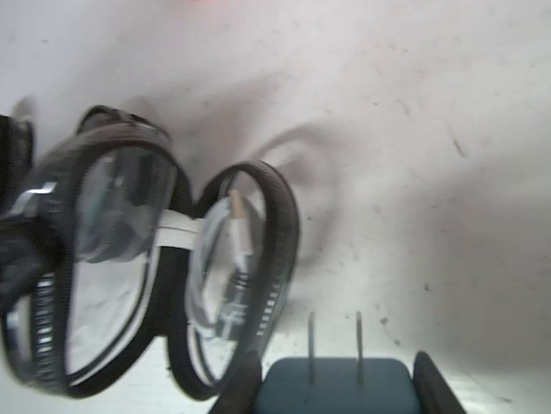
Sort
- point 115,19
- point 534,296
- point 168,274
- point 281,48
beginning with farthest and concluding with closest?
point 115,19 > point 281,48 > point 168,274 > point 534,296

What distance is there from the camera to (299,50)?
183 mm

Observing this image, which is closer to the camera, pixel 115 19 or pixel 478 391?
pixel 478 391

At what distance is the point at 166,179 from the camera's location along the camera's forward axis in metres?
0.148

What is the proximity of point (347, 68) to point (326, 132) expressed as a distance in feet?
0.110

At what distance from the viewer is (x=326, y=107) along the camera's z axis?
0.170m

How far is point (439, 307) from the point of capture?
13.1 cm

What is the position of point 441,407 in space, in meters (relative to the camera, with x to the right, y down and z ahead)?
(0.037, 0.042, 0.070)

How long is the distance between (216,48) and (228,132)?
0.193ft

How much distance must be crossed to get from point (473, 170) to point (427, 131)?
0.026 metres

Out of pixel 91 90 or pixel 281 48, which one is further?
pixel 91 90

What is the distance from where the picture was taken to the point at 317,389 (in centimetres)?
8.2

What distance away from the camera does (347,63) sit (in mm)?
163

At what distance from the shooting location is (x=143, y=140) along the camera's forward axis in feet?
0.438

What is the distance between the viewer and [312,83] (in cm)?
17.6

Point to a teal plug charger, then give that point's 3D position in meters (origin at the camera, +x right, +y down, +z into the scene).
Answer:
[335,409], at (0.014, 0.043, 0.076)

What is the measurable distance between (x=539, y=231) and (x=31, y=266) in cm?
17.6

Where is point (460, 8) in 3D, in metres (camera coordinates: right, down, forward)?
(0.083, -0.084, 0.128)

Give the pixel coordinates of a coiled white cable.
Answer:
(237, 243)
